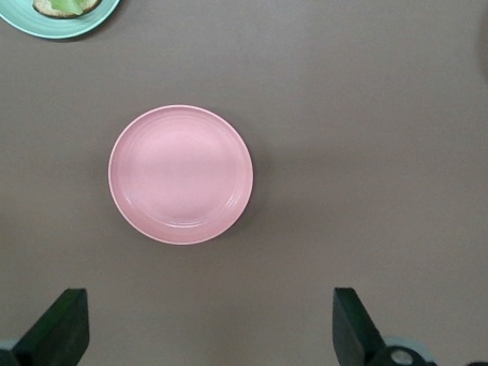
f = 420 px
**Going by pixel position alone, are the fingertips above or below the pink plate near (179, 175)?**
The fingertips appear below the pink plate near (179, 175) in the photo.

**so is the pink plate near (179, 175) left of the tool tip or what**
yes

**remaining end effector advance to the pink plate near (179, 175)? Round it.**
Close to 43 centimeters.

